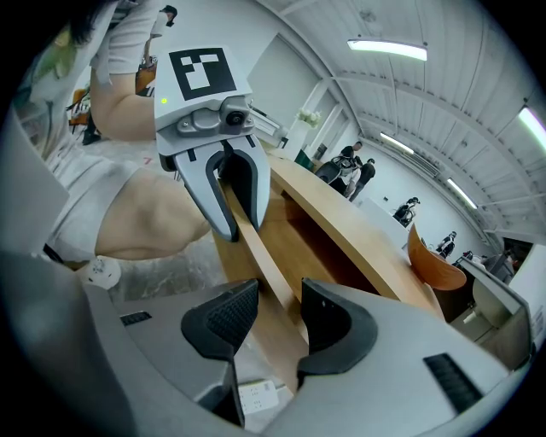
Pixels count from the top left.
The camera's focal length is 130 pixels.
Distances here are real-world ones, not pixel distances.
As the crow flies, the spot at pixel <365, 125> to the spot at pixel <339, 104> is 1.4 m.
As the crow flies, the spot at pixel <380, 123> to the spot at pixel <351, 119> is 1.0 m.
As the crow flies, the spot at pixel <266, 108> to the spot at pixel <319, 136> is 1.9 m.
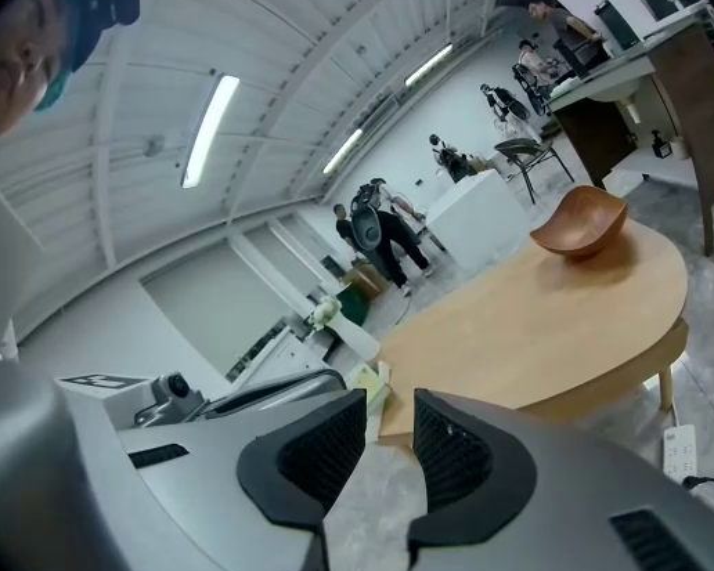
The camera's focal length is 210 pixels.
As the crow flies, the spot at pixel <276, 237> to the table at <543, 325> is 4.3 m.
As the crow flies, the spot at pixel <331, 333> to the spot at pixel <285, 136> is 3.1 m.
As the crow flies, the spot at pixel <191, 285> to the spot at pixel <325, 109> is 3.3 m.
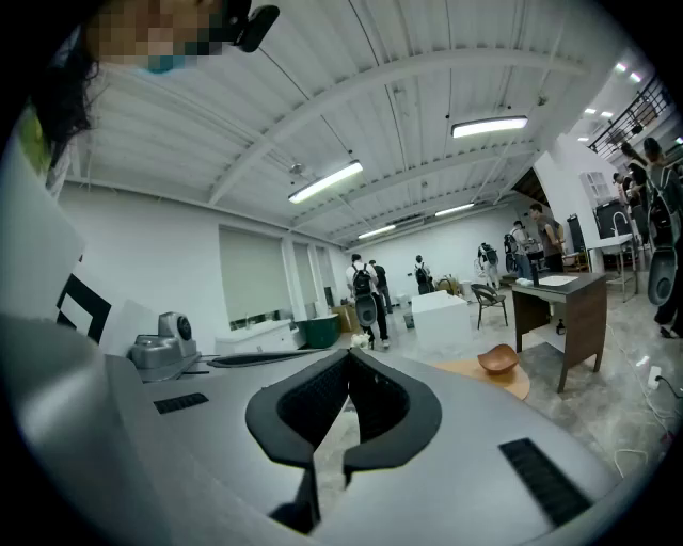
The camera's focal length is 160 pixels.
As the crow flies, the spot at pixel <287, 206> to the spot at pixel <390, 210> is 2.7 m.
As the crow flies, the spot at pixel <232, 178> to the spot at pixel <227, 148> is 0.4 m.
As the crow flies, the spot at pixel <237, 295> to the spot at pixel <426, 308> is 2.9 m.
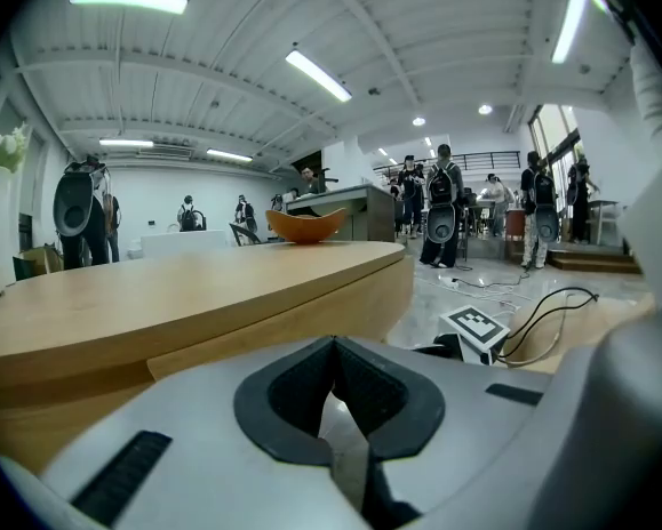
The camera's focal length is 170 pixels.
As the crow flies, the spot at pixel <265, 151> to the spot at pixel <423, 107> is 3.7 m.
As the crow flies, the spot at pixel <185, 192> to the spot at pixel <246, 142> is 2.0 m.
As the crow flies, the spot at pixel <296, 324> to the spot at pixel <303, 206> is 1.2 m.
